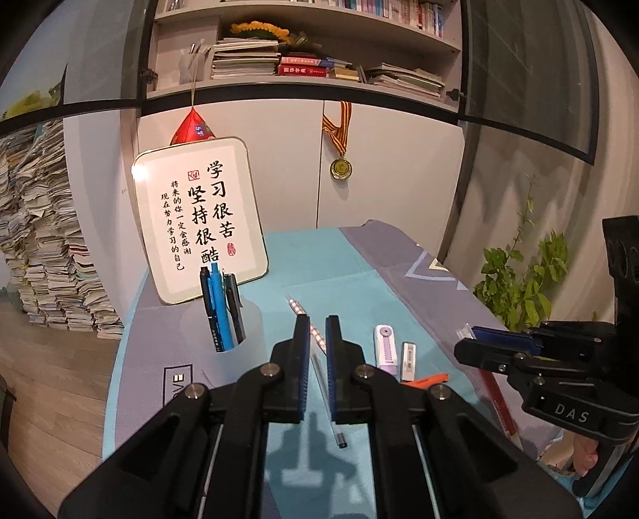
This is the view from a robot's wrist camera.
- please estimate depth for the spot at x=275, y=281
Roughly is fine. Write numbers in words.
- three hundred ninety-eight millimetres
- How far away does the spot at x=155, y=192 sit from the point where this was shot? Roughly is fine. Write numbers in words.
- two hundred ninety-four millimetres
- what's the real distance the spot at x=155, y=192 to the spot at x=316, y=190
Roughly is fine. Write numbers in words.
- four hundred seventy-six millimetres
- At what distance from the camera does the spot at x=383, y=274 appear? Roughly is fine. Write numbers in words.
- four hundred thirty millimetres
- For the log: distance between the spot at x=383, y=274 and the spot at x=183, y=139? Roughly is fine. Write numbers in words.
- five hundred nineteen millimetres
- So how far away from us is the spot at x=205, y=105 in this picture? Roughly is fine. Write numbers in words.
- four hundred eighty millimetres
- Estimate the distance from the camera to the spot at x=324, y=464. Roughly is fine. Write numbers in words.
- one hundred sixty-seven millimetres
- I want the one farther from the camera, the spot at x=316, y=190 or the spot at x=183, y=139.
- the spot at x=316, y=190
